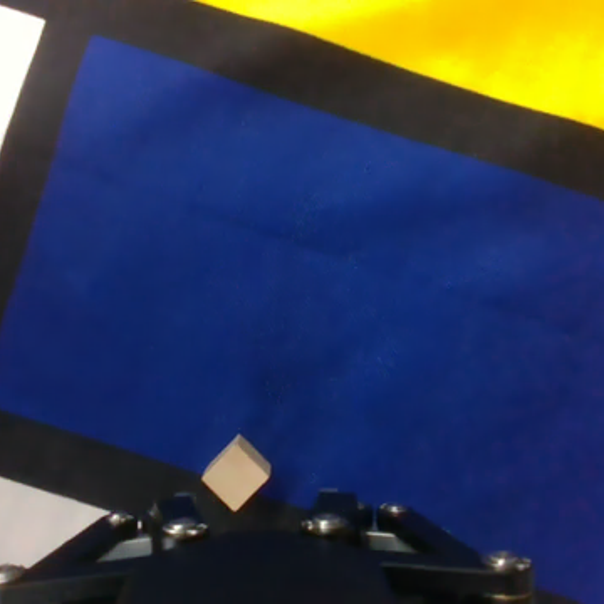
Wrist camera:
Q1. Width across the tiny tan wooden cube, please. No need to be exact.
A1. 2 centimetres

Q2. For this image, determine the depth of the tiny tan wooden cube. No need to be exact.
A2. 30 centimetres

